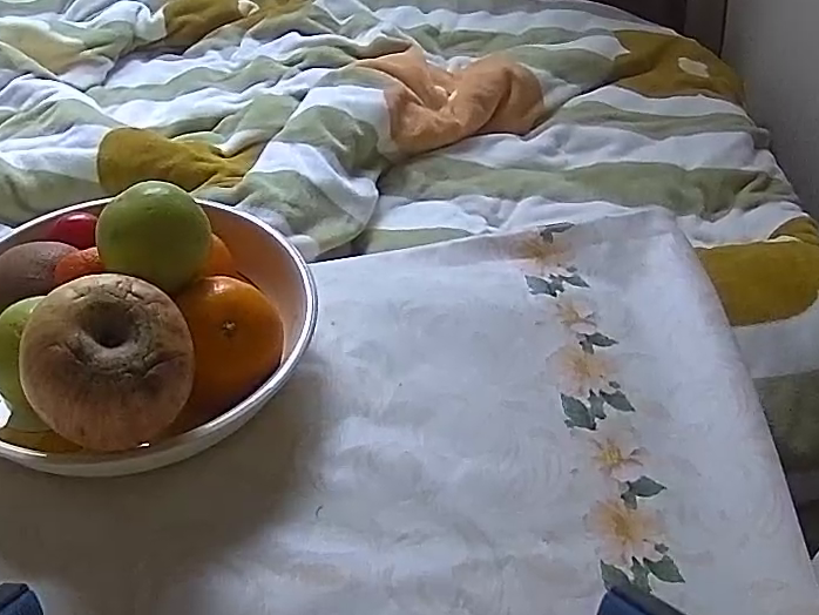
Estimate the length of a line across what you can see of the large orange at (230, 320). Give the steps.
Actual size: about 5.6 cm
Opposite edges: (224, 276), (241, 399)
Apparent size = sqrt((241 - 224)^2 + (399 - 276)^2) = 124 px
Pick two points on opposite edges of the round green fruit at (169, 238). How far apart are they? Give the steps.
Actual size: about 5.2 cm
Opposite edges: (100, 212), (207, 253)
Apparent size = sqrt((207 - 100)^2 + (253 - 212)^2) = 115 px
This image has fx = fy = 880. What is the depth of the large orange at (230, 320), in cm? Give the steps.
Depth = focal length * actual size / apparent size = 880 * 5.6 / 124 = 39.7 cm
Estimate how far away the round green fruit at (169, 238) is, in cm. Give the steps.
Depth = focal length * actual size / apparent size = 880 * 5.2 / 115 = 39.8 cm
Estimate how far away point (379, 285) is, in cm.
48.3
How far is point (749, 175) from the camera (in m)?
0.863
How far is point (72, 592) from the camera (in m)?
0.345
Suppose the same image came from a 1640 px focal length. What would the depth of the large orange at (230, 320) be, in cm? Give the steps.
Depth = focal length * actual size / apparent size = 1640 * 5.6 / 124 = 74.1 cm
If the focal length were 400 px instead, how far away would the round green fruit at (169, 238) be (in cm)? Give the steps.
Depth = focal length * actual size / apparent size = 400 * 5.2 / 115 = 18.1 cm
